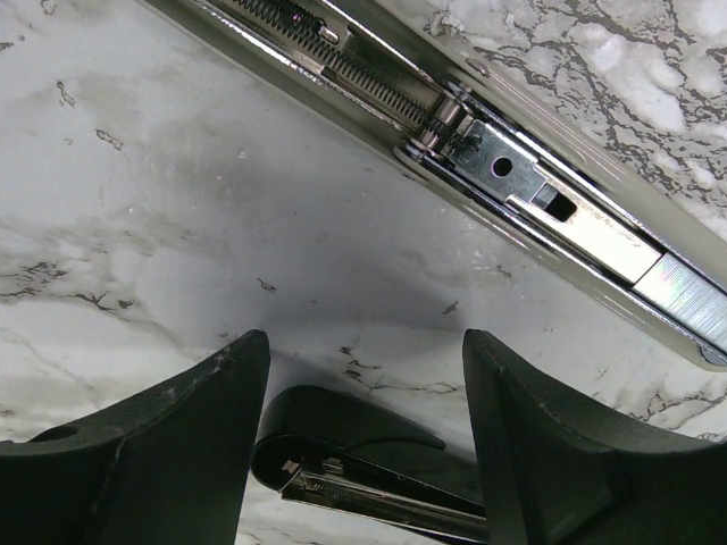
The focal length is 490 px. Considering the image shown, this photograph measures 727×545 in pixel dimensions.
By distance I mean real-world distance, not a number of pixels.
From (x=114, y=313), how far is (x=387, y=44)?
10.9 cm

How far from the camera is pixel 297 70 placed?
94 mm

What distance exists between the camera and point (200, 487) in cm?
9.3

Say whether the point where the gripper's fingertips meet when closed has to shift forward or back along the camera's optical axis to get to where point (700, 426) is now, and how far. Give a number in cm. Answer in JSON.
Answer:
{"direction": "forward", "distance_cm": 3.8}

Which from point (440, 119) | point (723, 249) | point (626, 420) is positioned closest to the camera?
point (626, 420)

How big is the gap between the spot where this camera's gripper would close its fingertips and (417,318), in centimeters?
1.7

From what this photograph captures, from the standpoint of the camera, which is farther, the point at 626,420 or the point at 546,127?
the point at 546,127

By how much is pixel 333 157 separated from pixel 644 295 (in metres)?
0.086

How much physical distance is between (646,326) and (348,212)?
101mm

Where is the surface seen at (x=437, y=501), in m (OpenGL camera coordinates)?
(0.022, -0.068, -0.144)

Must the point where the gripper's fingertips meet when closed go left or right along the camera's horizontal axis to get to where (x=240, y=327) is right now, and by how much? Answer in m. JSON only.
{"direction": "left", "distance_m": 0.039}

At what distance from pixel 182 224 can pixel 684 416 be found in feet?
0.633

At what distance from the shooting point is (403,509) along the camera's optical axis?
144 millimetres

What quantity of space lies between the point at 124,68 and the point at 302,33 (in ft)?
0.157

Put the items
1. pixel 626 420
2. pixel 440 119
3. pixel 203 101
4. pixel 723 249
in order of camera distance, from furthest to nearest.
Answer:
pixel 723 249, pixel 203 101, pixel 440 119, pixel 626 420

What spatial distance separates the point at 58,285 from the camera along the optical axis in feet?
0.462

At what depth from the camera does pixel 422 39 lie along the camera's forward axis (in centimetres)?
8.9

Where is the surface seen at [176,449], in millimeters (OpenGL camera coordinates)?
(-31, -29, -83)

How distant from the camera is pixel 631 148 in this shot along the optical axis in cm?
12.8

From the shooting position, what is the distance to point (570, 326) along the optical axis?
0.516ft

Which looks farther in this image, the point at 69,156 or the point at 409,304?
the point at 409,304

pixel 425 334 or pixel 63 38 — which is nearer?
pixel 63 38

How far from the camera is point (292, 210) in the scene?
13.3 centimetres

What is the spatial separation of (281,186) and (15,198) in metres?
0.066

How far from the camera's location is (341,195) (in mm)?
132

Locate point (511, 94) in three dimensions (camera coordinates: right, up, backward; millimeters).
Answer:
(35, 42, -114)

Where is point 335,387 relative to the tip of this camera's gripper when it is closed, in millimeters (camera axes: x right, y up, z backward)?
(-11, -18, -16)
